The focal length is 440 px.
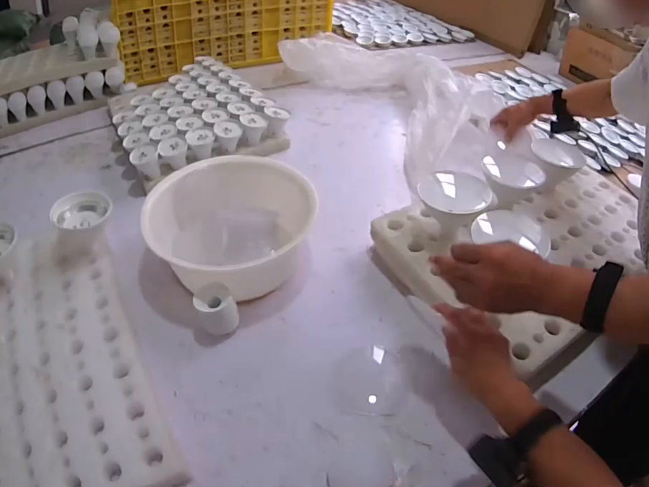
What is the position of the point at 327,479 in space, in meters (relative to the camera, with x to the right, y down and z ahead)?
(-0.004, 0.287, 0.479)

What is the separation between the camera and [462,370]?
48.0cm

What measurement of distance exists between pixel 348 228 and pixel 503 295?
0.437m

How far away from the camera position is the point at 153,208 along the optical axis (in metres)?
0.702

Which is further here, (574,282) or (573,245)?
(573,245)

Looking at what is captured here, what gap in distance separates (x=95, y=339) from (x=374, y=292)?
44.9cm

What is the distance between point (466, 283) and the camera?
1.455ft

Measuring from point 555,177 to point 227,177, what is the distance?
65.4cm

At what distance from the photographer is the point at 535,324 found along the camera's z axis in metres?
0.565

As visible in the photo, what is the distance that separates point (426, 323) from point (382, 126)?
0.647 meters

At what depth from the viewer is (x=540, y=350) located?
0.534 metres

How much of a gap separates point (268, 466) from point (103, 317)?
0.336m

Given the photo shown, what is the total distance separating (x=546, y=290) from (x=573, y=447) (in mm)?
165

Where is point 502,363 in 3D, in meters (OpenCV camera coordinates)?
(0.196, 0.141, 0.457)

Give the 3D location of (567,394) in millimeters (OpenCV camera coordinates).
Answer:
(345, 234, 548)

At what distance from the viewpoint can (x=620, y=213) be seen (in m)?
0.745

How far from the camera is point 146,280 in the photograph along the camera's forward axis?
28.25 inches

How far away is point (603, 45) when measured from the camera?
1235 mm

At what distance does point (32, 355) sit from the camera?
0.551m
